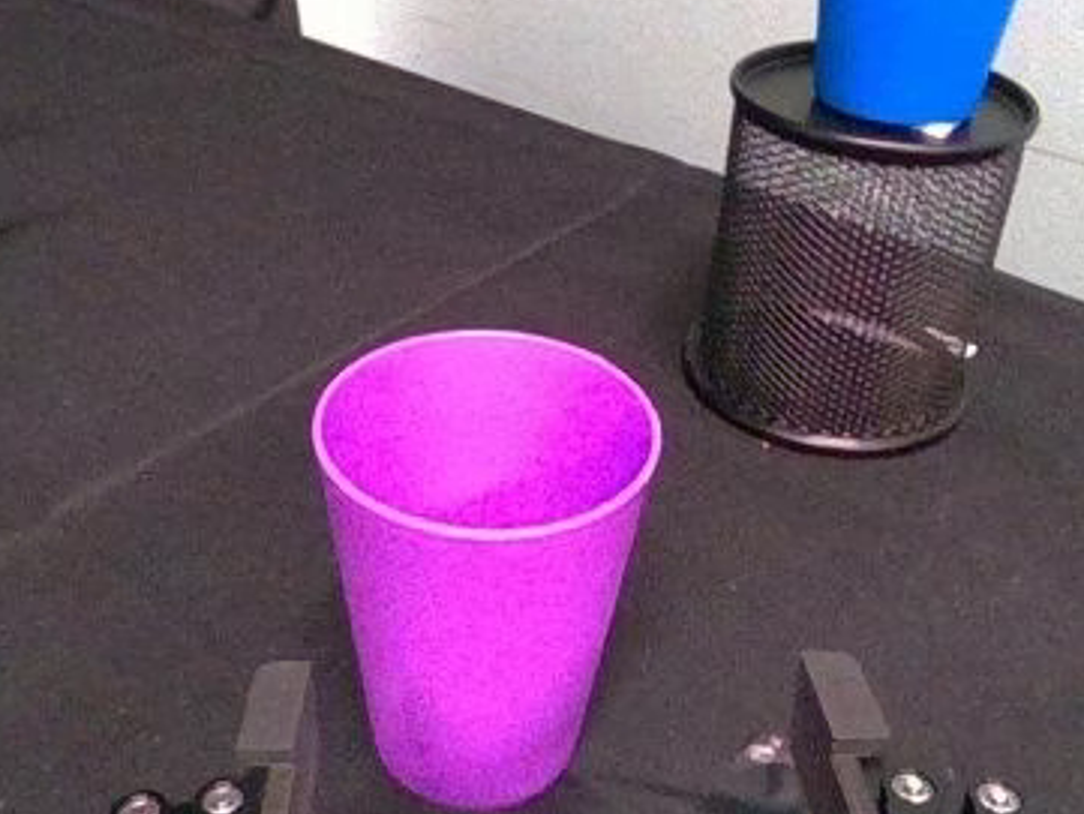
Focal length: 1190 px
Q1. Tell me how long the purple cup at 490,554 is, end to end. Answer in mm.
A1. Approximately 95mm

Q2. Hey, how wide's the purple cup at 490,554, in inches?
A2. Approximately 2.1in

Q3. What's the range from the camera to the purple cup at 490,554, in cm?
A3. Approximately 18.8cm

